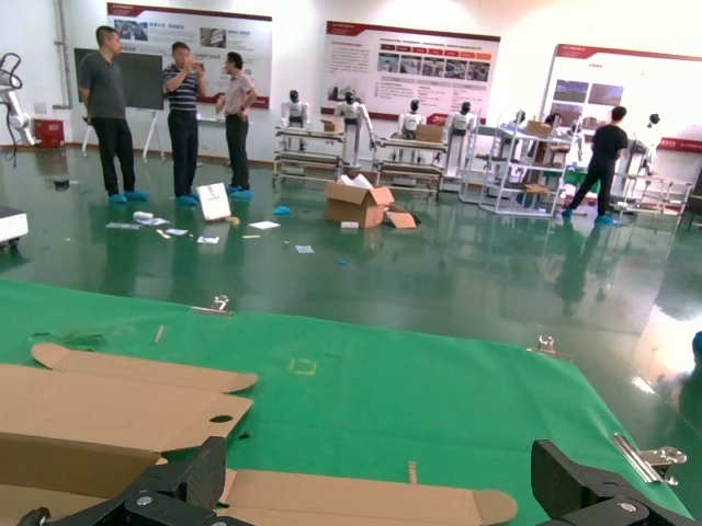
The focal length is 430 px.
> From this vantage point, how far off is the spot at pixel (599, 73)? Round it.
Approx. 5.1 metres
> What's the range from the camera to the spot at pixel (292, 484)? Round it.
Approx. 0.4 metres
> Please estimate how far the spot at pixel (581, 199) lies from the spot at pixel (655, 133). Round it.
Approx. 1.1 metres
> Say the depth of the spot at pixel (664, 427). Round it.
Approx. 1.8 metres
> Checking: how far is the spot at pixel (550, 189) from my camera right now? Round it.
Approx. 5.2 metres
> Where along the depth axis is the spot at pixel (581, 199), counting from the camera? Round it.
Approx. 5.2 metres
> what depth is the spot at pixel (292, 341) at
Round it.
Approx. 0.7 metres
